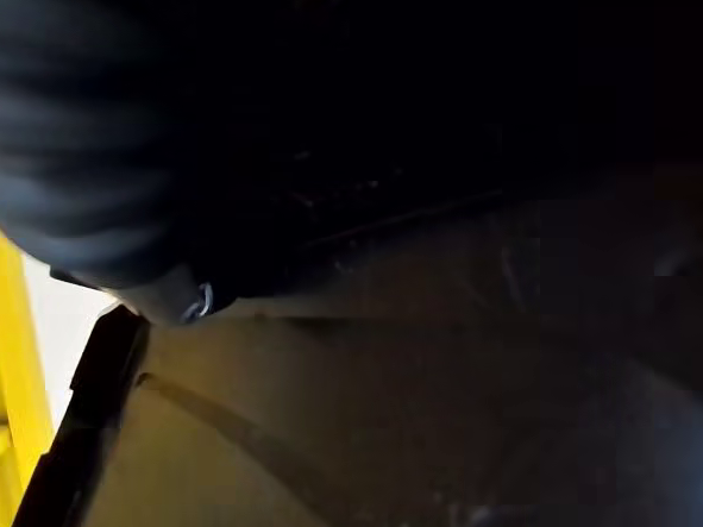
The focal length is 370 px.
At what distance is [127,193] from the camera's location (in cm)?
6.6

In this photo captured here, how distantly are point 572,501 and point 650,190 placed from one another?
5.6cm

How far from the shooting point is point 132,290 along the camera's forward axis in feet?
0.27

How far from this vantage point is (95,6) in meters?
0.05

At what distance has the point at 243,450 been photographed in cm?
8.9

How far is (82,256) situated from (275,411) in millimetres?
53

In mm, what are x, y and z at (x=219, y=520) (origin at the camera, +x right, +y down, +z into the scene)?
(-31, 60, 85)

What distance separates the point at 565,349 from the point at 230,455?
78 mm

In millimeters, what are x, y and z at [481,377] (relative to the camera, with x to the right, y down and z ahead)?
(25, 22, 74)

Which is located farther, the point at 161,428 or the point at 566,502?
the point at 161,428

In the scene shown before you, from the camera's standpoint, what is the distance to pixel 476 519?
0.07m

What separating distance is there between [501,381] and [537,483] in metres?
0.02

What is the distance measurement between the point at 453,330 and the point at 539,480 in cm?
2.9

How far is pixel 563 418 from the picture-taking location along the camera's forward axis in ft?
0.22

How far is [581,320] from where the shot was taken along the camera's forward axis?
70 millimetres

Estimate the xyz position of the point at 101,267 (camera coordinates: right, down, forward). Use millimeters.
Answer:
(-50, 1, 73)

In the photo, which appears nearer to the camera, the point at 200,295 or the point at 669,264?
the point at 669,264

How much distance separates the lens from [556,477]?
64mm

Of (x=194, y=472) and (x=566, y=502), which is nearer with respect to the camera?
(x=566, y=502)

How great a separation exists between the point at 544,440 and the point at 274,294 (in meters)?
0.07

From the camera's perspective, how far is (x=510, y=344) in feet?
0.24
